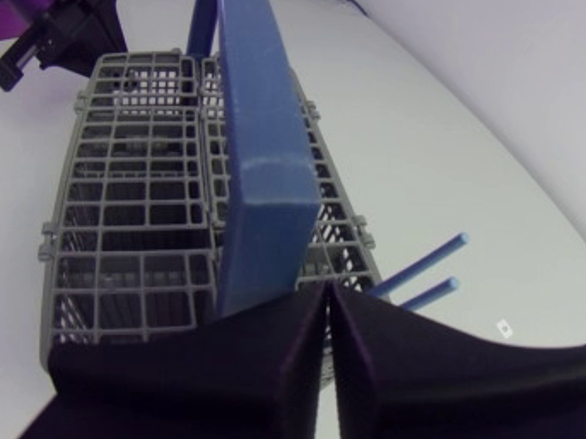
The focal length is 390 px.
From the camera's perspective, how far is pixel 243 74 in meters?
0.085

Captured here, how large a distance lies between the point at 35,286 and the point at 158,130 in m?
0.158

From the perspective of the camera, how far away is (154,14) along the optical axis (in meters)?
0.542

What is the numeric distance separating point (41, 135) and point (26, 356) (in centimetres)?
22.4

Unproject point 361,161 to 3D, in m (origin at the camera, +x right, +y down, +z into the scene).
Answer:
(0.076, -0.065, 0.427)

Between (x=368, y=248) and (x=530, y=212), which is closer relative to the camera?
(x=368, y=248)

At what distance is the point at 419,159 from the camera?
18.09 inches

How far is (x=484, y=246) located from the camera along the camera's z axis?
0.389 m

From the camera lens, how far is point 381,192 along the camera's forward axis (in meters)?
0.403

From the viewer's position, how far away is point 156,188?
17.7 centimetres

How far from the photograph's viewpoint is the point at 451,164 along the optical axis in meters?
0.475

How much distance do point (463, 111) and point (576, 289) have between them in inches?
13.74

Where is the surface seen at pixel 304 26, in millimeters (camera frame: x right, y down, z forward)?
(16, -347, 640)

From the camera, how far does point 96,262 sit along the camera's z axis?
0.469 feet

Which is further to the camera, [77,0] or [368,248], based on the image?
[77,0]

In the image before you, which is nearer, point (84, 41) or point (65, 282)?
point (65, 282)

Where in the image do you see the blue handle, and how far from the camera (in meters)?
(257, 123), 0.078 meters
